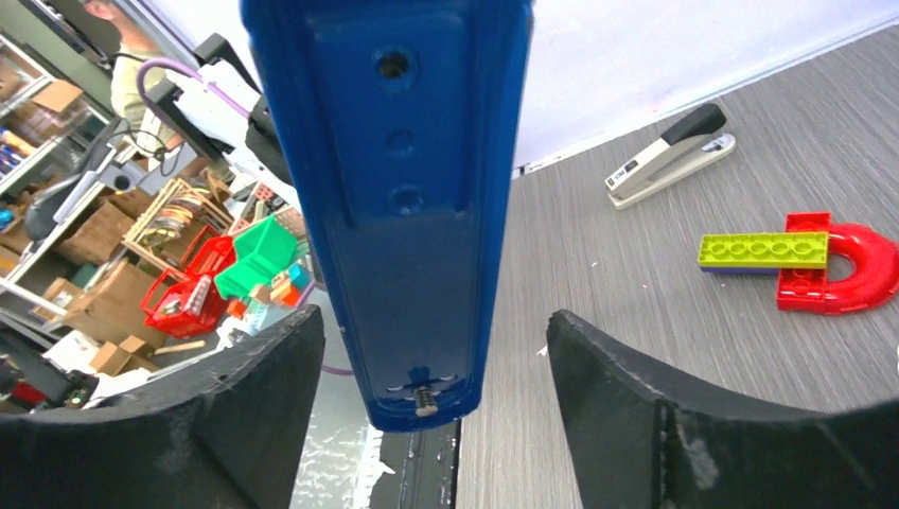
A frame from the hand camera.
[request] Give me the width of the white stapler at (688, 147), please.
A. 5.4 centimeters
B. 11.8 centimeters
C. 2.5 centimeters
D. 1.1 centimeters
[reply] A
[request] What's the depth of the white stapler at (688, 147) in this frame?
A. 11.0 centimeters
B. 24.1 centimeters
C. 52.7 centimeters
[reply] C
